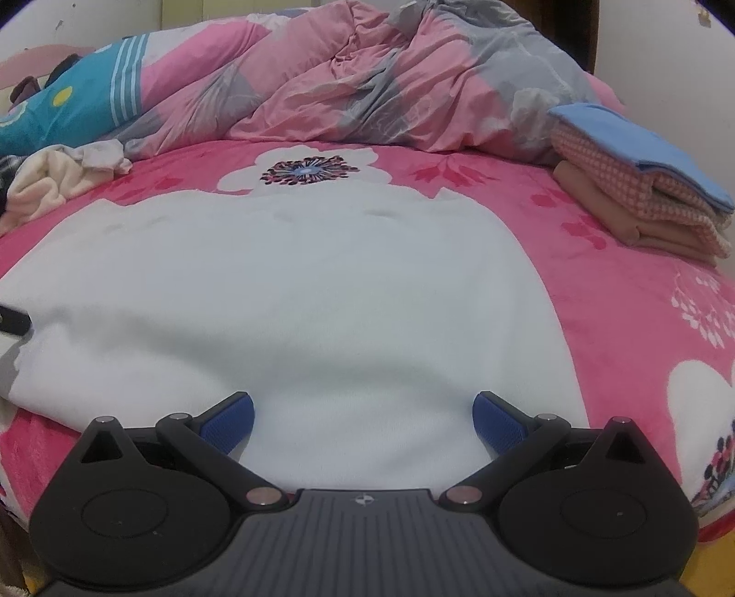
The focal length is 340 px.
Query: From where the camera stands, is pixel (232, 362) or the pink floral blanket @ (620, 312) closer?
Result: pixel (232, 362)
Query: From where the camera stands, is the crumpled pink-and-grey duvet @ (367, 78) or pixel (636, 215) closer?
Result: pixel (636, 215)
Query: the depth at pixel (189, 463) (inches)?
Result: roughly 2.6 inches
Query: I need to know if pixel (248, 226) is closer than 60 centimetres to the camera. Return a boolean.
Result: true
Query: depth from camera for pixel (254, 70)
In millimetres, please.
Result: roughly 566 millimetres
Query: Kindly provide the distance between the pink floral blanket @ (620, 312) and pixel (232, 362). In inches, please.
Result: roughly 10.6 inches
